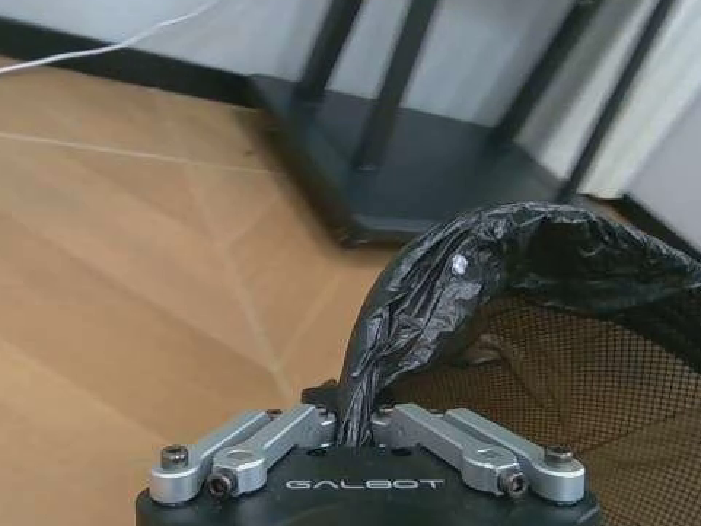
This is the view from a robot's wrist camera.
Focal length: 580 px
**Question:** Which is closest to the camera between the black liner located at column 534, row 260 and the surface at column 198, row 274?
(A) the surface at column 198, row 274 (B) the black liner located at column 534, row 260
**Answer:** (B) the black liner located at column 534, row 260

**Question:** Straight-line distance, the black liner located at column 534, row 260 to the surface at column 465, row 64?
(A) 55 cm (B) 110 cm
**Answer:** (B) 110 cm

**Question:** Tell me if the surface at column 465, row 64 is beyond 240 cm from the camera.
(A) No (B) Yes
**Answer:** (A) No

